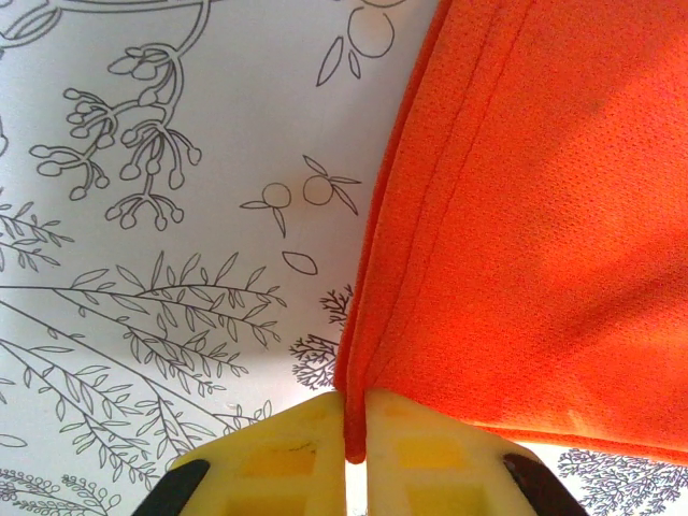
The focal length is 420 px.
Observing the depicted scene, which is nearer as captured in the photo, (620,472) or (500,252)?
(500,252)

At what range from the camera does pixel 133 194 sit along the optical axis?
0.291ft

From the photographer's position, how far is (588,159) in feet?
0.308

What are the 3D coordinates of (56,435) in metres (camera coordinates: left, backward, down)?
(0.076, -0.109, 0.046)

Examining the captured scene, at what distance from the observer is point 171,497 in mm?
55

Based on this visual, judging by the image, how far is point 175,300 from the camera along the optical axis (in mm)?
99

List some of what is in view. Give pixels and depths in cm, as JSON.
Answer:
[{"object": "t-shirt", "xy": [538, 215], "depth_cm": 9.7}]

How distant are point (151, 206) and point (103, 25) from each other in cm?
3.5

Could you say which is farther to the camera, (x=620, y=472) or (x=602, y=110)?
(x=620, y=472)

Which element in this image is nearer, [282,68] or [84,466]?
[282,68]

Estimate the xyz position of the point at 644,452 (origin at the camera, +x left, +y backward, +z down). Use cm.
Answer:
(-8.9, -12.4, 5.8)

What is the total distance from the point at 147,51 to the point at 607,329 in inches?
4.89

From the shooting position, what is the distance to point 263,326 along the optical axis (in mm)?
104

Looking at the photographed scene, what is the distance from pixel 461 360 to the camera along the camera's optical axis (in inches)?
4.20

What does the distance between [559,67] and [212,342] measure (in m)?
0.100

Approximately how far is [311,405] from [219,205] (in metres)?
0.047

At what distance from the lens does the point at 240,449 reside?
0.067 m

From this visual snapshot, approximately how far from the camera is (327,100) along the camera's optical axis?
8.6 centimetres
